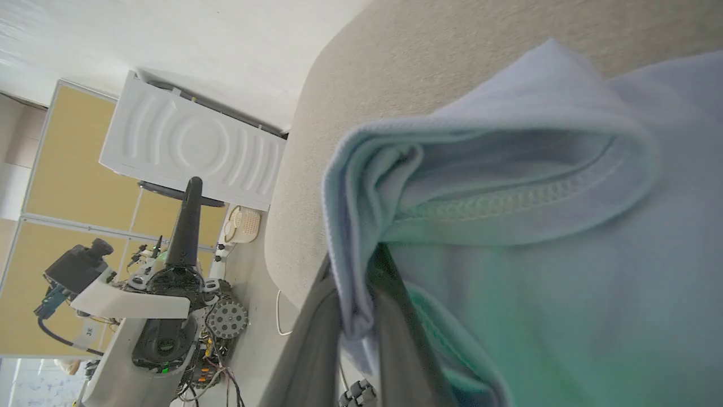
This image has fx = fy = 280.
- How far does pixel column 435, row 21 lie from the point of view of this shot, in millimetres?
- Maybe 234 millimetres.
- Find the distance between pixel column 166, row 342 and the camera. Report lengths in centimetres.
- 29.7 centimetres, roughly.
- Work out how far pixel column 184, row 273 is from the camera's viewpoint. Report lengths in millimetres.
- Roughly 263 millimetres.
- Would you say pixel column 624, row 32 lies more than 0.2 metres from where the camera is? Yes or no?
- No
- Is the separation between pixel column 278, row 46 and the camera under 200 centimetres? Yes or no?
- Yes
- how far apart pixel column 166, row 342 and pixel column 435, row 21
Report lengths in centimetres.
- roughly 41.5 centimetres
